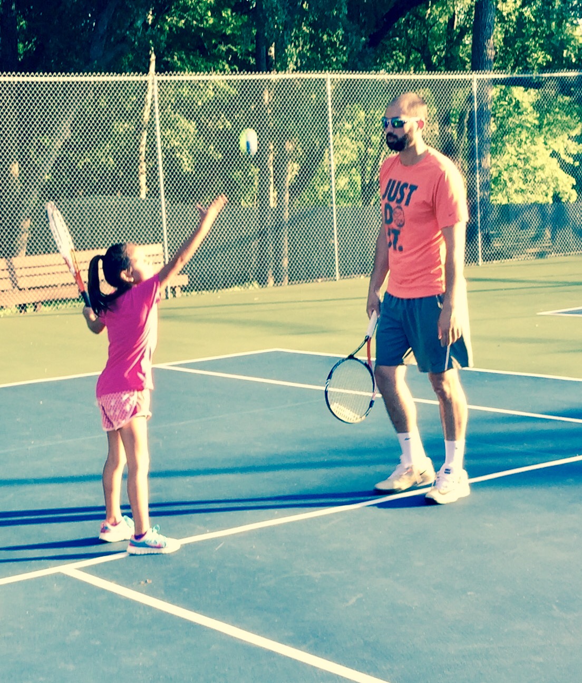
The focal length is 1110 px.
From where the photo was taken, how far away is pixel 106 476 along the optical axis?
16.5 ft

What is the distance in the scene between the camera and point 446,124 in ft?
66.2

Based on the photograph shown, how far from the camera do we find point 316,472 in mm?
6227

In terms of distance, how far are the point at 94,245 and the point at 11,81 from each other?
9.93 ft

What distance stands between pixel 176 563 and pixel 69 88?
1376cm

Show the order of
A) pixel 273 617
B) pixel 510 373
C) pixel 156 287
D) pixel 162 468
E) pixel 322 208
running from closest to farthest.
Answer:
pixel 273 617 < pixel 156 287 < pixel 162 468 < pixel 510 373 < pixel 322 208

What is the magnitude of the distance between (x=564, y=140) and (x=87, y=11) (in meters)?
24.0

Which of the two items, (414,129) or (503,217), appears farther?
(503,217)

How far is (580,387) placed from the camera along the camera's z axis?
8523 mm

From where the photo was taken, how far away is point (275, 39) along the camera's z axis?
18234mm

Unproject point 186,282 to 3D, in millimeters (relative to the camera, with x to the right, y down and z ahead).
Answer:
(-1593, -903, 16969)

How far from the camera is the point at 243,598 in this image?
430 centimetres

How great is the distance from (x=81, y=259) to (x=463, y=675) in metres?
13.4

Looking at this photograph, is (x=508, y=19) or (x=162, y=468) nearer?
(x=162, y=468)

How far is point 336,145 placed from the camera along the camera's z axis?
2039 cm

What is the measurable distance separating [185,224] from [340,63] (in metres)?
5.19

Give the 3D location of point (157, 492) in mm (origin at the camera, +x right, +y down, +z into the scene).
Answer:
(-719, 814, 5992)

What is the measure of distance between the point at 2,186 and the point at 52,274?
5.56 feet

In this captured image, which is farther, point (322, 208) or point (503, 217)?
point (503, 217)

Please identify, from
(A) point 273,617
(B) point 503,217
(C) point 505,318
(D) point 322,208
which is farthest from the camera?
(B) point 503,217

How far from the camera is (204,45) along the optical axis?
2252 centimetres

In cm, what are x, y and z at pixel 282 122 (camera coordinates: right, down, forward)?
(-13, -357, 1812)

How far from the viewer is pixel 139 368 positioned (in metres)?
4.93
